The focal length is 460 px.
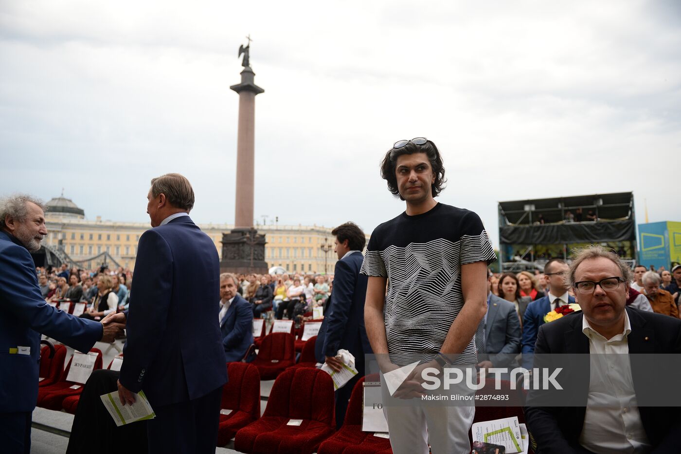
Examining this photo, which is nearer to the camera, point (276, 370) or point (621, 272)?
point (621, 272)

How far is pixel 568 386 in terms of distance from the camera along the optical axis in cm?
204

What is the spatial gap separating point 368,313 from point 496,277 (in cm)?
547

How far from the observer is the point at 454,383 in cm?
200

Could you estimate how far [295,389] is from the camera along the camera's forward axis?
3918 mm

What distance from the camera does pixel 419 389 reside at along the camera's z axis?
196 cm

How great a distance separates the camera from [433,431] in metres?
2.06

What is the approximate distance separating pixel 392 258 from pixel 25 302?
2.05 meters

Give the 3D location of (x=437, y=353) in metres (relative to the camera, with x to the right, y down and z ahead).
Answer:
(0.42, 0.55, 2.02)

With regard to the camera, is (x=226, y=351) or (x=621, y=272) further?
(x=226, y=351)

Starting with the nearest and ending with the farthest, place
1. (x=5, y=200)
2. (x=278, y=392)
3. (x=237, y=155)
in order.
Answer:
(x=5, y=200) → (x=278, y=392) → (x=237, y=155)

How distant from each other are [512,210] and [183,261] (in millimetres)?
20249

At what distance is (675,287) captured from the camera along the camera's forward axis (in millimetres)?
8734

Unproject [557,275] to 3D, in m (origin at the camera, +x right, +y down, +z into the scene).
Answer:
(2.32, 0.52, 4.93)

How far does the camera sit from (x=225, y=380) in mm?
2561

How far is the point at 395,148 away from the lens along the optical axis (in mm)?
2346

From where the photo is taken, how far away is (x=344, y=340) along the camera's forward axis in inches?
160

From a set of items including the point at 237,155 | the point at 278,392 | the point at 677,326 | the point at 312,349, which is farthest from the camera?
the point at 237,155

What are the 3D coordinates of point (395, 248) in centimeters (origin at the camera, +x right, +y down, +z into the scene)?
(26, 10, 221)

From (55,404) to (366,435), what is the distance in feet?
10.5

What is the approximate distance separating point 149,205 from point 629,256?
2048 centimetres

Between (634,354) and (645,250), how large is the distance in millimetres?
17208

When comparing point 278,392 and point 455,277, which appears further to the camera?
point 278,392
